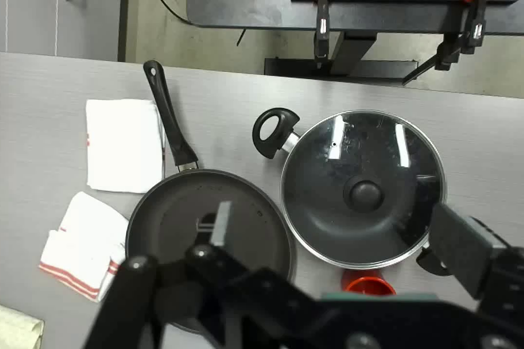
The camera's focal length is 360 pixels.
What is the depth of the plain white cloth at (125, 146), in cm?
70.0
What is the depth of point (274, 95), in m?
0.643
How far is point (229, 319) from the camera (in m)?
0.100
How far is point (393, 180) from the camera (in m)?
0.576
